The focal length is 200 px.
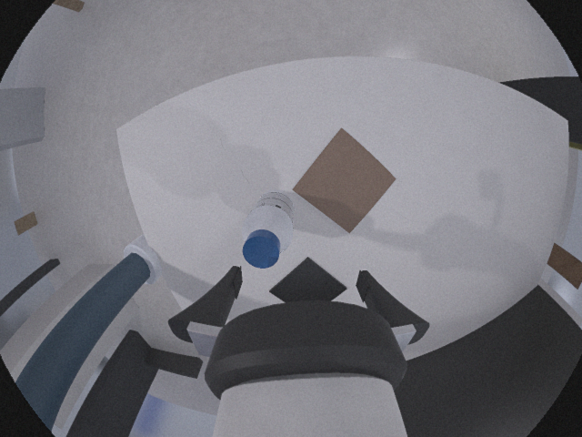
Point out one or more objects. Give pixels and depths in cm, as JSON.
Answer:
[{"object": "bottle", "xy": [268, 228], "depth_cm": 16.6}, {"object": "tile", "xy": [345, 181], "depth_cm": 25.0}]

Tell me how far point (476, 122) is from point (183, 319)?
440mm

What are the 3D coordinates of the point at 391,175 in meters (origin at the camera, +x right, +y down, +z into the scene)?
(0.137, -0.059, 0.244)

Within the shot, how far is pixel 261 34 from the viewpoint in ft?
2.07

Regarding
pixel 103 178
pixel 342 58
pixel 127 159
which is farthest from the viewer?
pixel 103 178

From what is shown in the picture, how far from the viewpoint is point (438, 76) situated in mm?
186

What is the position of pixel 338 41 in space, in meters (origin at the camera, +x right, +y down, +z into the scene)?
(0.217, -0.802, 0.636)

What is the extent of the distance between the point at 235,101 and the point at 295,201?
0.508 feet

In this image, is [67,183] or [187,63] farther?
[67,183]

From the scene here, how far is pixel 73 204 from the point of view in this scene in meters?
0.96

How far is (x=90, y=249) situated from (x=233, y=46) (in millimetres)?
1888

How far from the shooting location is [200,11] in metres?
0.55

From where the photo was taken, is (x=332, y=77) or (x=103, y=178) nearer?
(x=332, y=77)

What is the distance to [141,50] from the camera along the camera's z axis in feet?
2.01

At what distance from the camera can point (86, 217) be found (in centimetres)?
99.1

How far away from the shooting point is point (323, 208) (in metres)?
0.26

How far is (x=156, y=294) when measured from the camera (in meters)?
1.19

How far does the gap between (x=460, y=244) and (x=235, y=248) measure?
40.6 centimetres
